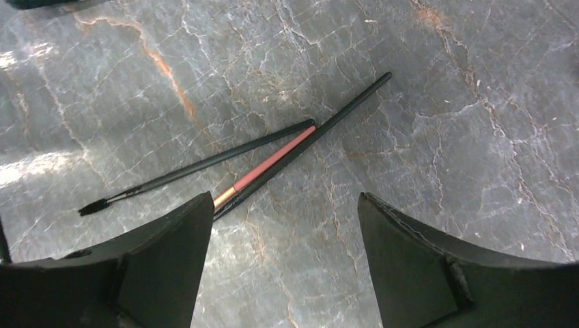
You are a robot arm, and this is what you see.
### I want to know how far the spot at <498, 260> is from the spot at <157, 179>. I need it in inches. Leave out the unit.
7.8

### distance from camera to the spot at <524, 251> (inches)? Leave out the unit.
7.4

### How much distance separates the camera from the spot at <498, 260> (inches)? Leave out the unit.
2.6

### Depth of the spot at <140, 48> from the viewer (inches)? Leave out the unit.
8.0

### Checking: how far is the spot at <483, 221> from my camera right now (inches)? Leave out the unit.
7.5

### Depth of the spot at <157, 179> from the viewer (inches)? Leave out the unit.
8.1

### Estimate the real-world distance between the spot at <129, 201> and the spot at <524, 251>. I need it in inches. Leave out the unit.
10.6

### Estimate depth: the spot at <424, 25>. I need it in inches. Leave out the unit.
7.3

